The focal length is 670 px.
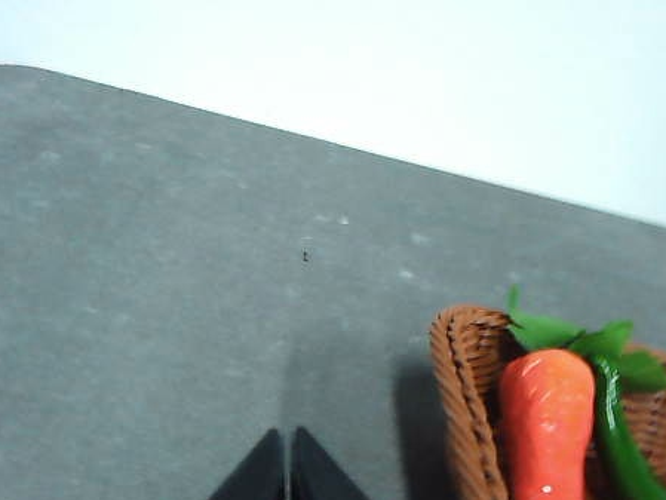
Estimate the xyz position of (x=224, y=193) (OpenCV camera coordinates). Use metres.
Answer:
(-0.090, -0.047, 0.560)

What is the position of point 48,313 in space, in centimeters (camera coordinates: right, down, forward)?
(-15.4, 3.4, 35.5)

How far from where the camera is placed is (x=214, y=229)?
498 millimetres

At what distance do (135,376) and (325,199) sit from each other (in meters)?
0.313

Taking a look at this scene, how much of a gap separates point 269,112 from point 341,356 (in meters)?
0.415

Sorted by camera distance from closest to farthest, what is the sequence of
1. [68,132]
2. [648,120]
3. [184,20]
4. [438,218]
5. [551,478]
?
[551,478]
[68,132]
[438,218]
[184,20]
[648,120]

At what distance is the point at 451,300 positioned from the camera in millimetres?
499

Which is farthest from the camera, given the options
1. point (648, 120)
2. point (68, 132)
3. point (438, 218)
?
point (648, 120)

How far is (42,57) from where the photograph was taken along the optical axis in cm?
71.3

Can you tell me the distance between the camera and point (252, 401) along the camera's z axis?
0.340 m

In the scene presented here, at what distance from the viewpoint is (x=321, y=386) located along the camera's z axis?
0.366 m

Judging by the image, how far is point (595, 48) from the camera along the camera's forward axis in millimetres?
711

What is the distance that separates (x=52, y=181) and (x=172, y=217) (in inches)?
3.64

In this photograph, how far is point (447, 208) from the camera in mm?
675

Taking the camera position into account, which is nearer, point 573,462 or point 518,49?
point 573,462

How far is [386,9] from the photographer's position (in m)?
0.694

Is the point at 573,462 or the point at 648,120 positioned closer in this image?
the point at 573,462

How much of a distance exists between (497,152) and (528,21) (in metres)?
0.137

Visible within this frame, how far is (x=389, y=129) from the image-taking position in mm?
753

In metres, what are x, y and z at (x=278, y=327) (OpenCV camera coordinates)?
(-0.033, 0.047, 0.406)

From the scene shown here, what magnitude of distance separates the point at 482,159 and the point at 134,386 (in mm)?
545

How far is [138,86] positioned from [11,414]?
511mm

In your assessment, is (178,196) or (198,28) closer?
(178,196)
